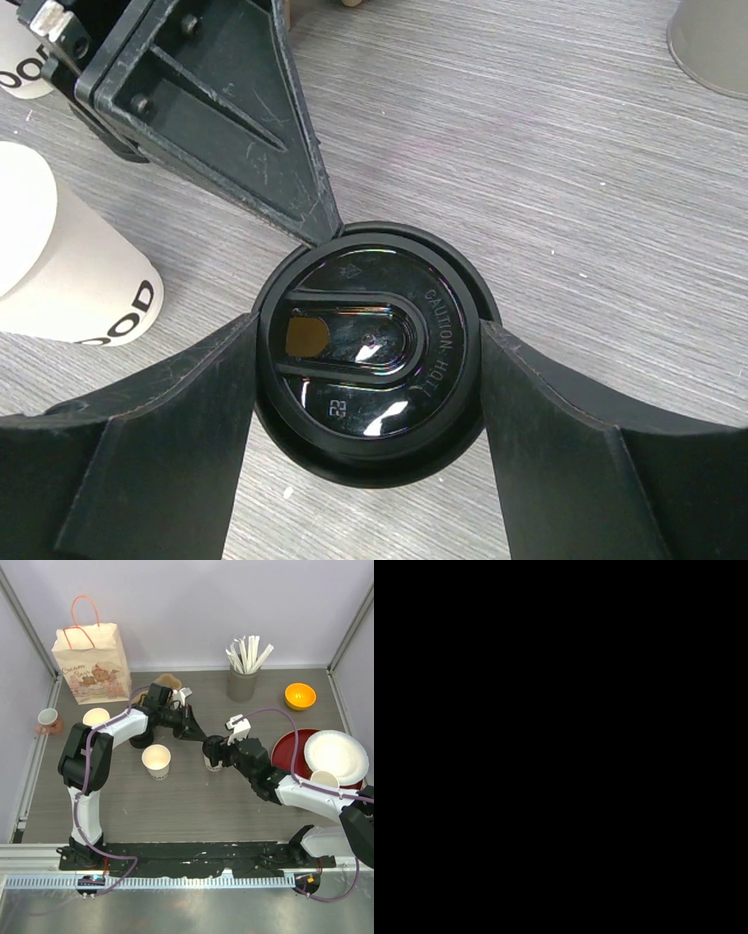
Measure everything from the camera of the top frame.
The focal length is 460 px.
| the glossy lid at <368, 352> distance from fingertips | 0.9 cm |
